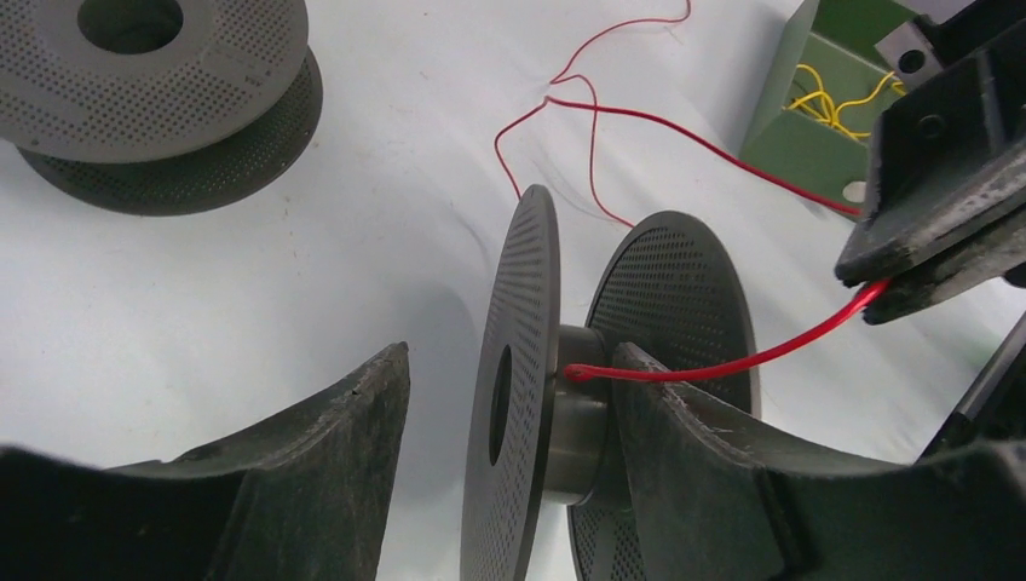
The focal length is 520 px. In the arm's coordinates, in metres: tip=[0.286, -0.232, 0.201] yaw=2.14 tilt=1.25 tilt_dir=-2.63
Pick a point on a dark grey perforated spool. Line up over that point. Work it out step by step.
Dark grey perforated spool: pixel (201, 180)
Going straight down, the gripper lands at: (459, 434)
Gap right in the picture ≈ -0.177 m
Gap up in the picture ≈ 0.156 m
Picture right, in the arm's axes = (cos(yaw), sin(yaw)) = (cos(2.14), sin(2.14)) = (-0.539, 0.842)
Picture up, in the arm's axes = (-sin(yaw), cos(yaw)) = (-0.842, -0.539)
Move = gap right · picture right + gap up · picture up = -0.177 · (-0.539, 0.842) + 0.156 · (-0.842, -0.539) = (-0.036, -0.233) m
New position = tip + move = (0.286, -0.232) + (-0.036, -0.233) = (0.250, -0.465) m
Length of the move = √((-0.036)² + (-0.233)²) = 0.236 m
Lined up already (within 0.02 m)? 0.236 ≥ 0.02, so no
